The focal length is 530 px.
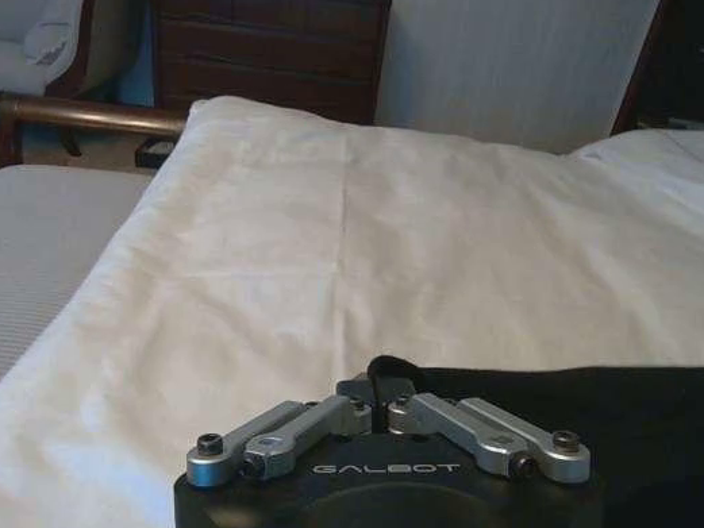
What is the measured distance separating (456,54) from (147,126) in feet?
7.538

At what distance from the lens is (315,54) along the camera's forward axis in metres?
2.645

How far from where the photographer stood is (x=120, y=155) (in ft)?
8.670

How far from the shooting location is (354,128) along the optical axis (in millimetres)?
1274

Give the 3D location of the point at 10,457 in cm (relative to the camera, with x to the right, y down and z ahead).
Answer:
(-24.7, 14.0, 37.6)

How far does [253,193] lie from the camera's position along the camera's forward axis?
33.53 inches

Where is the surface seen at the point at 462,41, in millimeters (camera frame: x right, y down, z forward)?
(645, -1300, 3108)

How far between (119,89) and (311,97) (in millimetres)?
1222

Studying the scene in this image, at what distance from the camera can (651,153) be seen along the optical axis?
1.284m

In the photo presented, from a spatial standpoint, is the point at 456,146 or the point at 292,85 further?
the point at 292,85

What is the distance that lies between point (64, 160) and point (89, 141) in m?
0.303

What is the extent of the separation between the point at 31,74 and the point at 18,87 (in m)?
0.086

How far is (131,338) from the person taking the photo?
508 mm

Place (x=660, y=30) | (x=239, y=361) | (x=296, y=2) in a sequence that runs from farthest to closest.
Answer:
(x=660, y=30), (x=296, y=2), (x=239, y=361)

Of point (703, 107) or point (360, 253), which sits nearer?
point (360, 253)

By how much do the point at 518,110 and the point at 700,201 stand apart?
2.407 metres

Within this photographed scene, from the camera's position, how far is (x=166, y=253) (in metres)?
0.675

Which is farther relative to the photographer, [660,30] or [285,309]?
[660,30]

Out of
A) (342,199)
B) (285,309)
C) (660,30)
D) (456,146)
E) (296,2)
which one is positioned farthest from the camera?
(660,30)

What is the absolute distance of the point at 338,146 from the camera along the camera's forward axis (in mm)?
1119

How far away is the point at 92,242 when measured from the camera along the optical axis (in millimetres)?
991

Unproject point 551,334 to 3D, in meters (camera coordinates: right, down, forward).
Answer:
(0.229, 0.080, 0.612)

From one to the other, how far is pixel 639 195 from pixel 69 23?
2.471m
